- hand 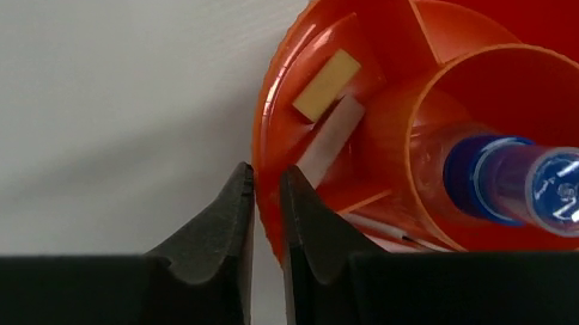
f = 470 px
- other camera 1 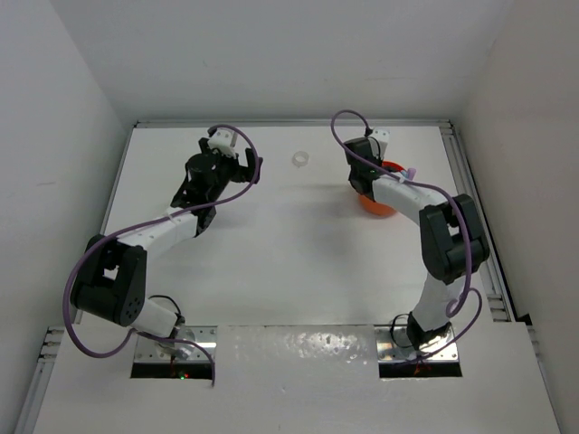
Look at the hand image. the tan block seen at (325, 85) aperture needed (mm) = 14
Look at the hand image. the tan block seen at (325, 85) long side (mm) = 31
